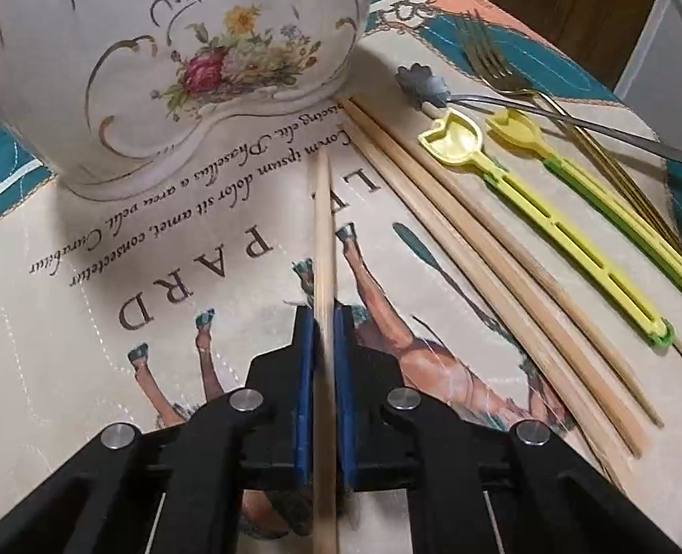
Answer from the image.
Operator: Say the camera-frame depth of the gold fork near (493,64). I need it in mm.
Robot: about 198 mm
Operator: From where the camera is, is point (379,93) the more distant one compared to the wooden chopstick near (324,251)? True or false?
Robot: true
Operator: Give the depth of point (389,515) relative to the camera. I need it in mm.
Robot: about 106 mm
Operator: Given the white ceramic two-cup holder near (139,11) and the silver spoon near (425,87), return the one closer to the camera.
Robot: the white ceramic two-cup holder
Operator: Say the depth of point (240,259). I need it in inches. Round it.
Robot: about 6 in
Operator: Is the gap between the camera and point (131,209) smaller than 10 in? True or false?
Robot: true
